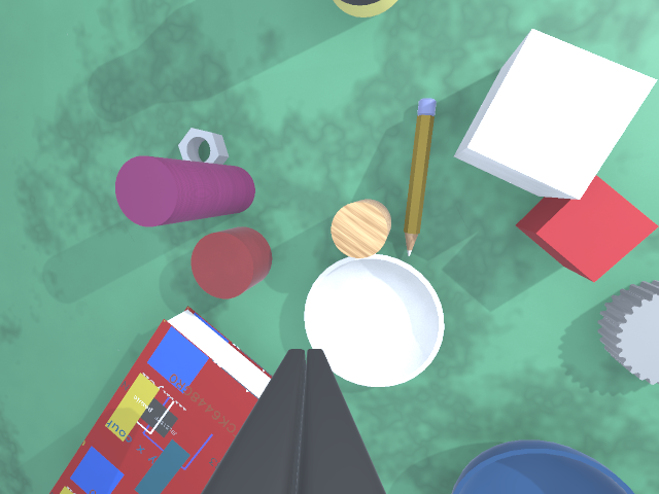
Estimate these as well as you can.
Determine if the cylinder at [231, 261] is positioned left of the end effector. Yes.
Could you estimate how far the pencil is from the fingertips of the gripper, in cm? 13.7
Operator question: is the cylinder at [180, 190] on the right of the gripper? No.
